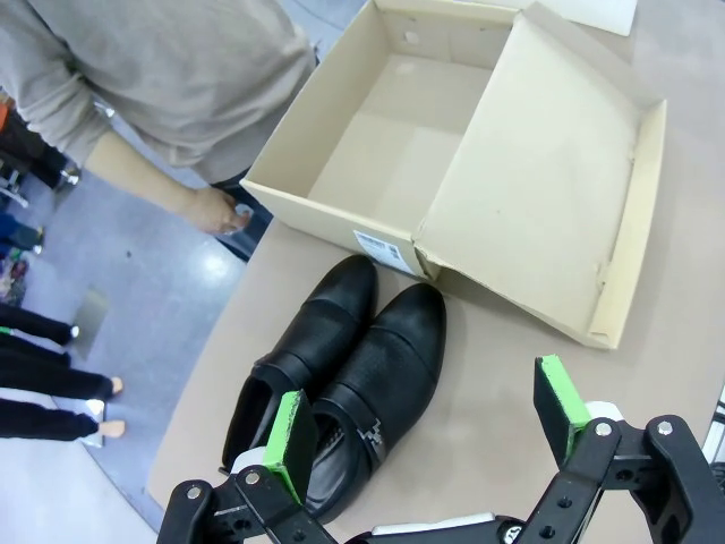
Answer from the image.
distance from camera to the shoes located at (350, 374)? Its depth is about 0.382 metres.
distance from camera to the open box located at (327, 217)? Its depth is about 0.396 metres.
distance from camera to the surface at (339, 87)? Its depth is about 0.500 metres.
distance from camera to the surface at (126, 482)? Its depth is about 1.516 metres.
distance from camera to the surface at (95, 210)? Its depth is about 2.120 metres.
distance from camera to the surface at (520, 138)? Its depth is about 0.372 metres.
